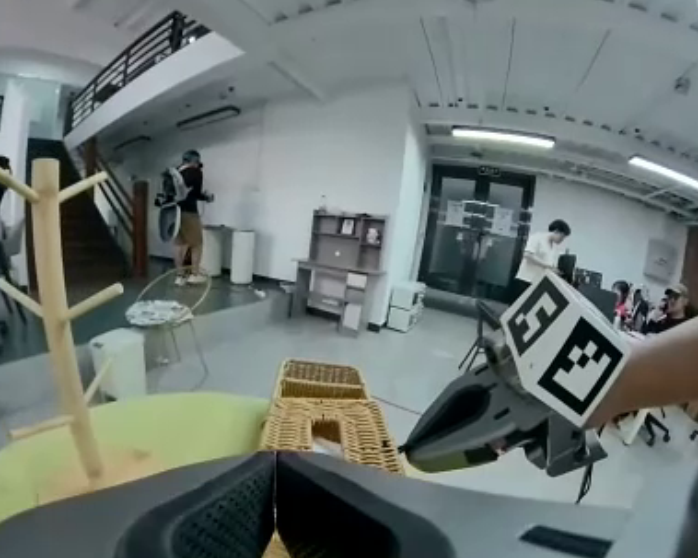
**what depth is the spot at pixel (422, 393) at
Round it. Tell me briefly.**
Somewhere near 2.1 m.

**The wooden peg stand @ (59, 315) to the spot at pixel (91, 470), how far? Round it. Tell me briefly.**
That's roughly 0.2 m.

